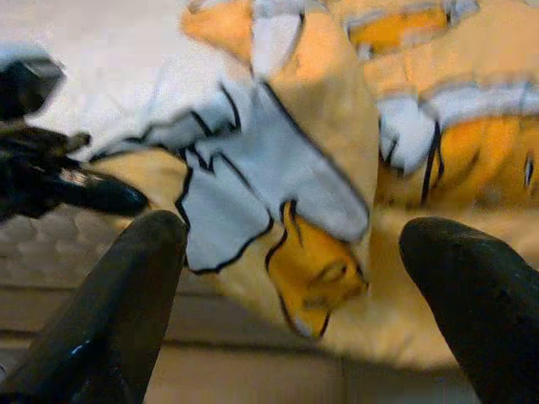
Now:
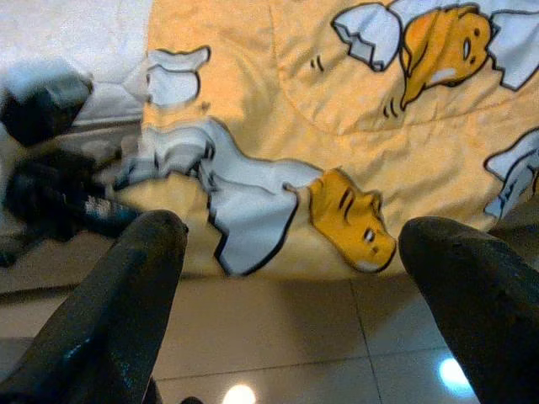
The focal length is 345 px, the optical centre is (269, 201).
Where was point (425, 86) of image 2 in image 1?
hidden
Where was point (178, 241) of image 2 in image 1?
on the gripper
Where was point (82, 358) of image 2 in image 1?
on the gripper
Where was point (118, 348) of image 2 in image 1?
on the gripper
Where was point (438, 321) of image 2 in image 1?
on the gripper
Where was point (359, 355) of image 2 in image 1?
out of view
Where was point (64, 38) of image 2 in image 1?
hidden
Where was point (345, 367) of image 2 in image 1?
out of view
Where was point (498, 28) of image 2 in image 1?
out of view
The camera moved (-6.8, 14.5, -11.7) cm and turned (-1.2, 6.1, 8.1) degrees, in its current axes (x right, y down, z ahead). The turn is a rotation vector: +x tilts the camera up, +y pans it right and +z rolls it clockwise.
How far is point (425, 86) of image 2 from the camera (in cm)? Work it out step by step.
In image 1: hidden, so can't triangulate
Estimated depth ≈ 43.2 cm
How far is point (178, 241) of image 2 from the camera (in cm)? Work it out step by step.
In image 1: it moves with the camera, so can't triangulate
Estimated depth ≈ 9.7 cm
